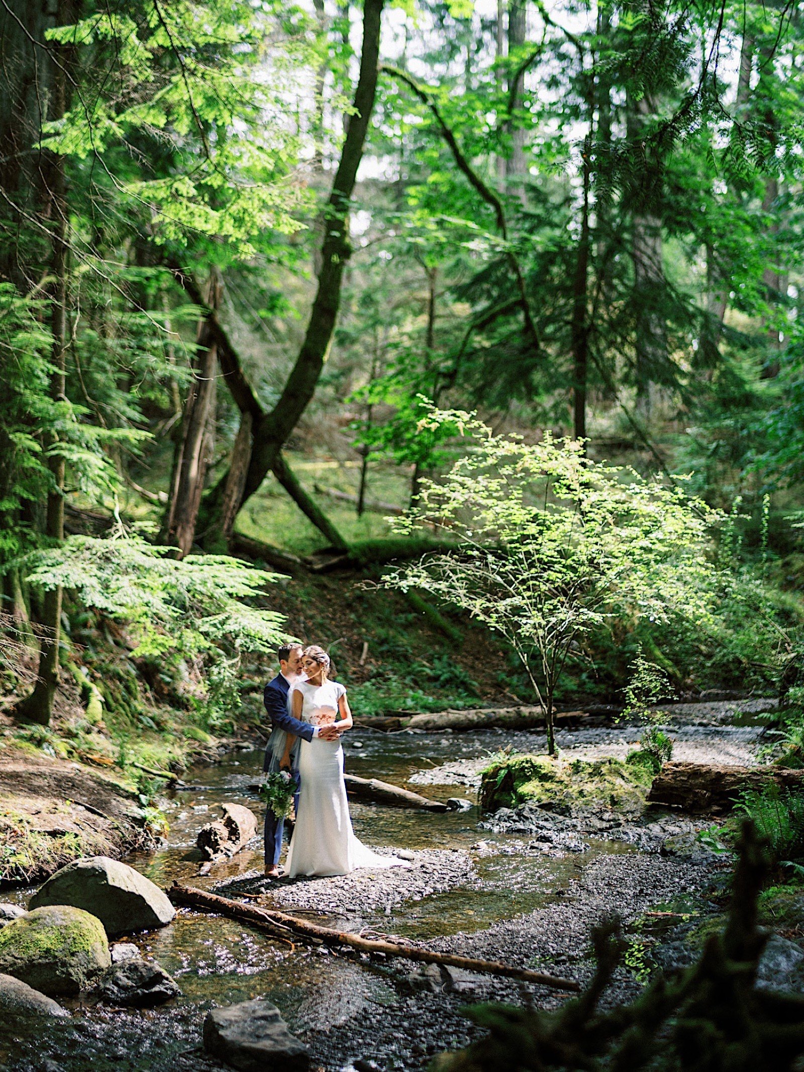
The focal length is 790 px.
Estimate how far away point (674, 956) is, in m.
4.387
